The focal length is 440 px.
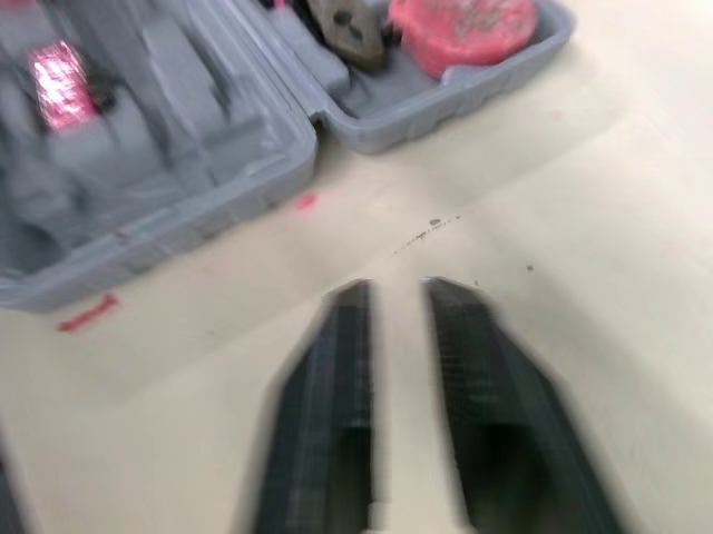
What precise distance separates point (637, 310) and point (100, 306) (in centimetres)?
19.0

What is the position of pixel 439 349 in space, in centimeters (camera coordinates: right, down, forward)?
(1.6, 1.6, 8.4)

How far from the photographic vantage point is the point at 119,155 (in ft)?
0.552

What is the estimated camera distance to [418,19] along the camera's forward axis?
19.0 centimetres

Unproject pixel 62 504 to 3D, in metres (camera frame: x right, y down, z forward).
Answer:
(-0.082, 0.066, 0.120)

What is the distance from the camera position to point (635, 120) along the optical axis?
19.8 centimetres

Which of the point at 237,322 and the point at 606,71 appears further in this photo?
the point at 606,71

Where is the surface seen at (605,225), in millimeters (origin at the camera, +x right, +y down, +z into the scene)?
(99, -17, 173)

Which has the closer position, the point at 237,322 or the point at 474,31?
the point at 237,322

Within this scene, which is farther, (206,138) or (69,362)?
(206,138)

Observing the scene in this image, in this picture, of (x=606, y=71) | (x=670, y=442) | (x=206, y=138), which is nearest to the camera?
(x=670, y=442)

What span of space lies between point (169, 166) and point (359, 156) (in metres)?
0.075

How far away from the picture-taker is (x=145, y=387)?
13.6 centimetres

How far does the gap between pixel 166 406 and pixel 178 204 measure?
74mm

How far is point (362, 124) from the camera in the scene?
16.5cm

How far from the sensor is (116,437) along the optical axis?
129 mm

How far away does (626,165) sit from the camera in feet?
0.613

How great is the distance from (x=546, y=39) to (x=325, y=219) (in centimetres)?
13.1

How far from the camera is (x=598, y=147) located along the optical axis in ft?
0.625

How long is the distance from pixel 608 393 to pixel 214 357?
131mm

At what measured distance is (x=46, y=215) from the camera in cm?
16.0

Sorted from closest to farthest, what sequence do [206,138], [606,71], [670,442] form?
1. [670,442]
2. [206,138]
3. [606,71]

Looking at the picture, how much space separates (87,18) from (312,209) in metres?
0.155
